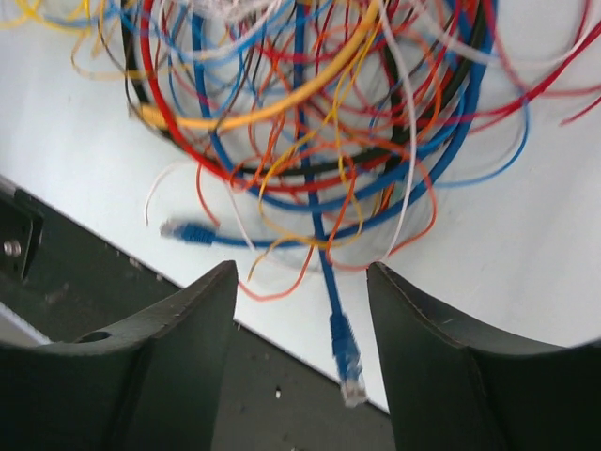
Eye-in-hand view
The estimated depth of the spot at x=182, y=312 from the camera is 9.1 cm.
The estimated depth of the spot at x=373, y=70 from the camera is 21.4 cm.
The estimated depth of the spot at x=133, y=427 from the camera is 6.5 cm.
